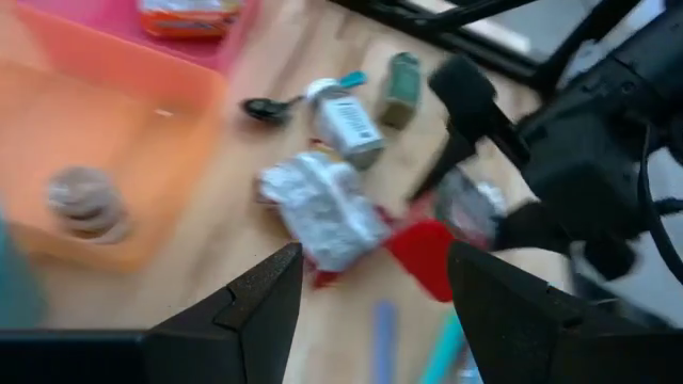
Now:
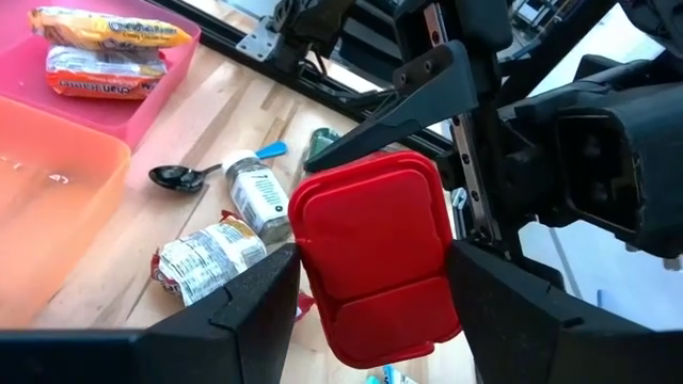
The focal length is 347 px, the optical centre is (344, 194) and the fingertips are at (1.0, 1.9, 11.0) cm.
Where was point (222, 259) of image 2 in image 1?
[317, 182]
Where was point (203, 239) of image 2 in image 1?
[298, 164]
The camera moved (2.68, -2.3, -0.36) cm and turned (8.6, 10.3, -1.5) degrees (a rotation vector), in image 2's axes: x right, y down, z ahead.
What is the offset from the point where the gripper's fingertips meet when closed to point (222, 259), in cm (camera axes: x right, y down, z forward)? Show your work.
Same point in image 1: (317, 182)
Lens distortion: small
Without the rotation = (317, 182) rotated by (-8.6, -10.3, 1.5) degrees = (252, 233)
Shift in x = 252 - 222 = 30 px
Pixels from centre = 252 - 344 = -92 px
Depth = (focal length · move right - pixels from centre · move ahead) / shift = (347 · 2.68 - (-92) · (-0.36)) / 30 = (929.96 - 33.12) / 30 = 896.84 / 30 = 29.9 cm
Right of the camera = (x - centre x) · depth / focal length = (222 - 344) · 29.9 / 347 = -10.5 cm
Down from the camera = (y - centre y) · depth / focal length = (259 - 194) · 29.9 / 347 = 5.6 cm
From the fingertips = (right, down, depth) - fingertips = (-10.5, 5.6, 29.9) - (1.0, 1.9, 11.0) = (-11.5, 3.7, 18.9) cm
Would closing now pinch that exact spot? no
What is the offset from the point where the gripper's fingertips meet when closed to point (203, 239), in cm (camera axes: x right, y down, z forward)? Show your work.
Same point in image 1: (298, 164)
Lens distortion: small
Without the rotation = (298, 164) rotated by (-8.6, -10.3, 1.5) degrees = (232, 214)
Shift in x = 232 - 203 = 29 px
Pixels from centre = 232 - 344 = -112 px
Depth = (focal length · move right - pixels from centre · move ahead) / shift = (347 · 2.68 - (-112) · (-0.36)) / 29 = (929.96 - 40.32) / 29 = 889.64 / 29 = 30.7 cm
Right of the camera = (x - centre x) · depth / focal length = (203 - 344) · 30.7 / 347 = -12.5 cm
Down from the camera = (y - centre y) · depth / focal length = (239 - 194) · 30.7 / 347 = 4.0 cm
From the fingertips = (right, down, depth) - fingertips = (-12.5, 4.0, 30.7) - (1.0, 1.9, 11.0) = (-13.5, 2.1, 19.7) cm
Would closing now pinch that exact spot? no
